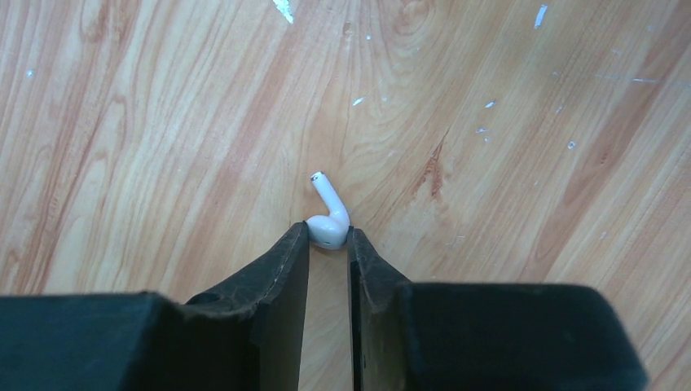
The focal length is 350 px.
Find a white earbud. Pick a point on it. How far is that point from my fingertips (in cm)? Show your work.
Where the fingertips would meet: at (327, 236), depth ≈ 14.9 cm
White earbud: at (329, 226), depth ≈ 14.5 cm
Forward = object depth - fingertip depth = 14.5 - 14.9 = -0.4 cm
Right of the fingertips ≈ 0.1 cm
Down from the fingertips ≈ -0.5 cm
Distance = √(forward² + right² + down²) = √((-0.4)² + 0.1² + (-0.5)²) = 0.6 cm
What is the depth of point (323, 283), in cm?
15.7
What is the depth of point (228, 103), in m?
0.140
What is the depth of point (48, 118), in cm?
14.0
